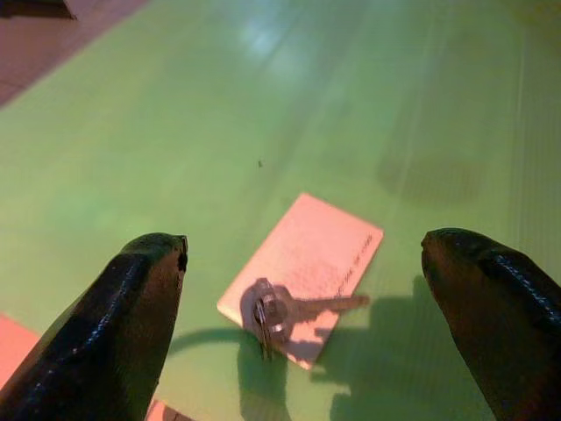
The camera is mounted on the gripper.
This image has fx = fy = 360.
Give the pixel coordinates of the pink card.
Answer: [307, 267]
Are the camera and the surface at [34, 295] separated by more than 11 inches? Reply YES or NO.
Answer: NO
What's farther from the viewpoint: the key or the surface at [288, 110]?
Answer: the surface at [288, 110]
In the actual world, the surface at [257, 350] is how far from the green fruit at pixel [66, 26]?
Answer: not in the image
